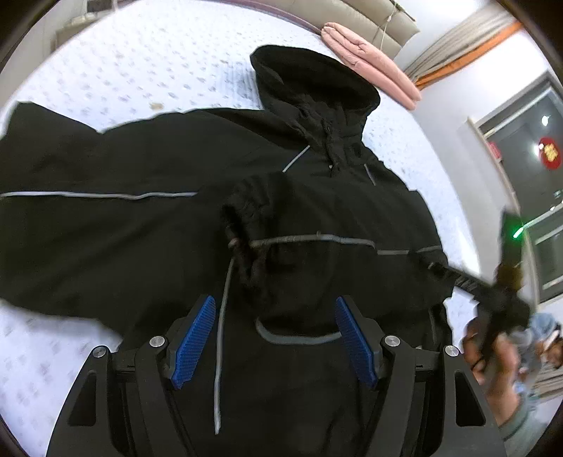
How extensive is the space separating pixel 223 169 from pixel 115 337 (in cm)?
19.2

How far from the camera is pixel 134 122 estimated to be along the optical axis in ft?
0.61

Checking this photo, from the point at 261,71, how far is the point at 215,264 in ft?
1.11

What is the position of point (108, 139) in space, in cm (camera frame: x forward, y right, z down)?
(16.6, -18.7, -11.0)

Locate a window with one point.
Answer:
[528, 158]

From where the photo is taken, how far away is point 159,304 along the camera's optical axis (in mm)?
139

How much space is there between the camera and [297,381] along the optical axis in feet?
0.53

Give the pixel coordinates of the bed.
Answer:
(140,63)

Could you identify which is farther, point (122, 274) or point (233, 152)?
point (233, 152)

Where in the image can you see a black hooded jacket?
(316,210)

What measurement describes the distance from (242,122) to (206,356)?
0.873 ft

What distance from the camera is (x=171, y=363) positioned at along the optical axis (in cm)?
6.3

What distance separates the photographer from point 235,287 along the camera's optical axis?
18.3cm

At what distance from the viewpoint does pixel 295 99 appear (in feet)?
1.01

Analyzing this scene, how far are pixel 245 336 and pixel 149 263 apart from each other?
100 millimetres

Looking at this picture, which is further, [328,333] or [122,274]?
[328,333]

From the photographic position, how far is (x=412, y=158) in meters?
0.62

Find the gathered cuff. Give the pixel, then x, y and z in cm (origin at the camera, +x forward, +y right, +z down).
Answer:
(246, 225), at (15.5, -2.3, -1.0)

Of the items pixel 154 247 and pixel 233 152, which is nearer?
pixel 154 247

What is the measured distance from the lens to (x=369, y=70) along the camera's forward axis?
2.553 feet

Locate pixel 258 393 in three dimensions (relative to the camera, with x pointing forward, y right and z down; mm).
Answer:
(143, -15, 125)

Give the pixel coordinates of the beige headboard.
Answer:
[352, 13]
